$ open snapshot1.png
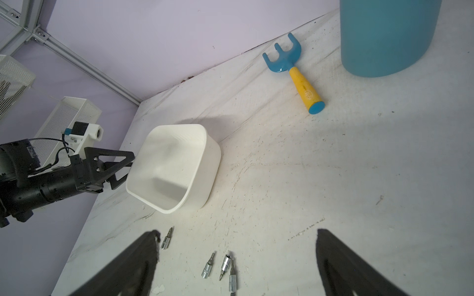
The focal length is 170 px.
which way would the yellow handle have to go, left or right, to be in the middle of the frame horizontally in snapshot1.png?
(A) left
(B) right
A
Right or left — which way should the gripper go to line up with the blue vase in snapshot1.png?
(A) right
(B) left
A
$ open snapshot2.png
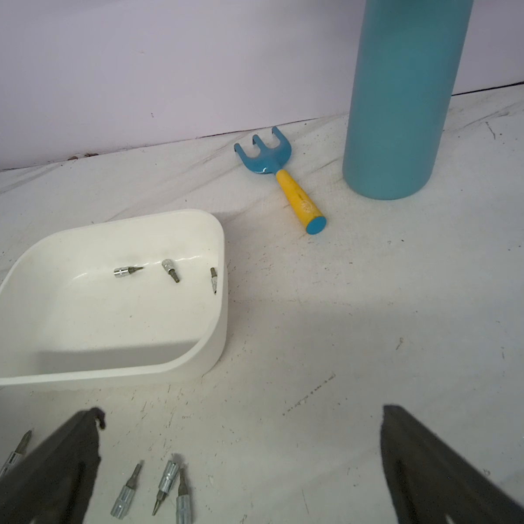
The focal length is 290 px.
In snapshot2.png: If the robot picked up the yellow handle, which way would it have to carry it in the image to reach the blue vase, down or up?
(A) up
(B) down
A
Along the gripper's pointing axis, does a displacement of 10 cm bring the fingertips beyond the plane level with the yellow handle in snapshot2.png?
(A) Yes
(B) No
B
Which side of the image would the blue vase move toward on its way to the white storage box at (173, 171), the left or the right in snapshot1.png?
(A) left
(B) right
A
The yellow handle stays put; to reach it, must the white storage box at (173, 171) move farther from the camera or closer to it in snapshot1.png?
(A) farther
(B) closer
B
